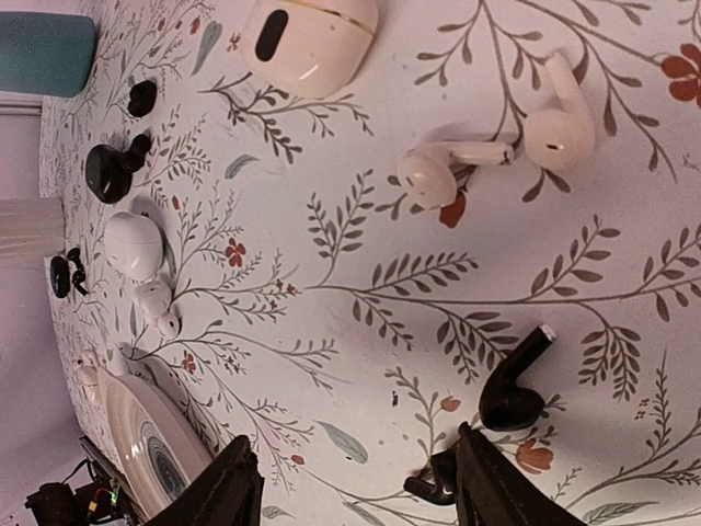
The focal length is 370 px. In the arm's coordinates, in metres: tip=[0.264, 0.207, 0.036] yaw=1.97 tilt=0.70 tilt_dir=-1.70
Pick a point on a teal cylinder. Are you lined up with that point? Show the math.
Teal cylinder: pixel (61, 48)
Spot straight below the gripper: (410, 408)
Gap right in the image ≈ -0.355 m
Gap up in the image ≈ 0.258 m
Image right, in the arm's axes = (cos(yaw), sin(yaw)) = (cos(1.97), sin(1.97)) = (-0.389, 0.921)
Image up, in the arm's axes = (-sin(yaw), cos(yaw)) = (-0.921, -0.389)
Move = gap right * image right + gap up * image up = -0.355 * (-0.389, 0.921) + 0.258 * (-0.921, -0.389) = (-0.100, -0.427) m
Goal = tip + move = (0.264, 0.207) + (-0.100, -0.427) = (0.164, -0.220) m
Distance to move = sqrt((-0.100)^2 + (-0.427)^2) = 0.439 m
Lined up (within 0.02 m)? 0.439 >= 0.02, so no
